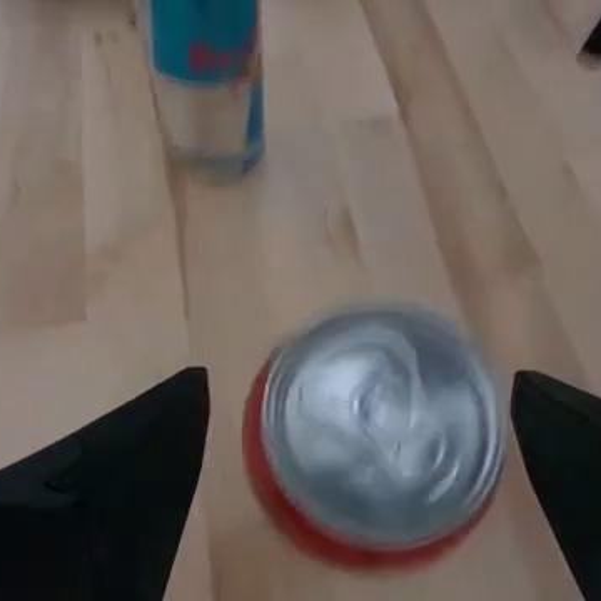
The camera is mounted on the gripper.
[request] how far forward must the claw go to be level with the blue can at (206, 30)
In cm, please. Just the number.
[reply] 14
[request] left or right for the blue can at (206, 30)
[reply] left
